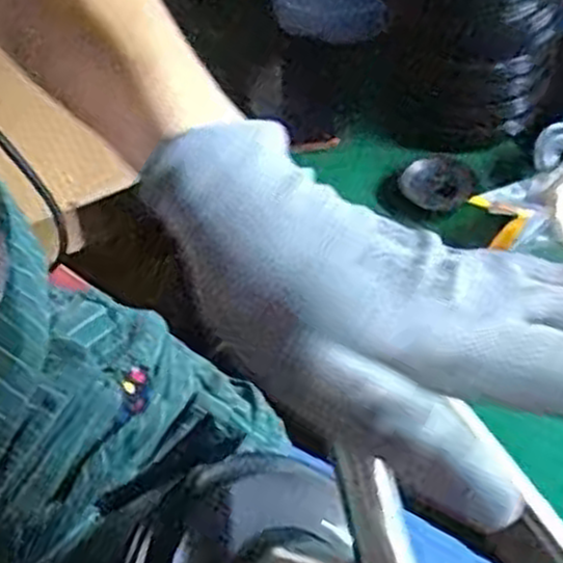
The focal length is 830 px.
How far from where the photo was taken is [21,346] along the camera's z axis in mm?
429

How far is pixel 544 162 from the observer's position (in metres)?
0.668

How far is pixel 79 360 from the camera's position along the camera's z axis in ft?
1.444

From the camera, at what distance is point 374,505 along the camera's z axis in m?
0.269

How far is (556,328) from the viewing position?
0.276 meters

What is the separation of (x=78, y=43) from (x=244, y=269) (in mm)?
114

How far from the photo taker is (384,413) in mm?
249

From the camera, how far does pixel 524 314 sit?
0.278 meters

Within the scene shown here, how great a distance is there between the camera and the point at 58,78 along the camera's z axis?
1.079 ft

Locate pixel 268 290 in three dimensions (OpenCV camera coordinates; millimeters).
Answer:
(-5, 2, 264)

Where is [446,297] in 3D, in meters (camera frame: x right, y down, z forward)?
(0.051, 0.004, 0.271)

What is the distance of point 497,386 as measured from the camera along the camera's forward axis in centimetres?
27.0

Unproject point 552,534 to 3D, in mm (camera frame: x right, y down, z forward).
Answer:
(151, 139, 513)
